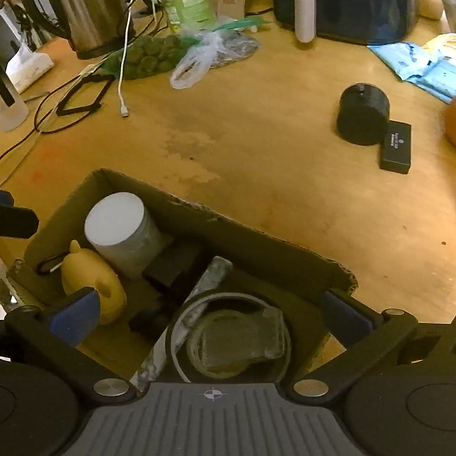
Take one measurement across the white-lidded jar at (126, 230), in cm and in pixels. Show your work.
True size ≈ 5.0 cm
Opposite edges: (102, 255), (147, 211)
Size in the image = sqrt((147 - 102)^2 + (255 - 211)^2) = 63 px
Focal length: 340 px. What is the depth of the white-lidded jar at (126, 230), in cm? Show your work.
Distance from the camera = focal length * true size / size in the image = 340 * 5.0 / 63 = 27.0 cm
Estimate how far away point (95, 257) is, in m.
0.258
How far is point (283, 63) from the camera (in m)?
0.482
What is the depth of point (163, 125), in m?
0.438
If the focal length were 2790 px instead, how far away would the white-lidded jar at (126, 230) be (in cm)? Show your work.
Distance from the camera = focal length * true size / size in the image = 2790 * 5.0 / 63 = 221.4 cm
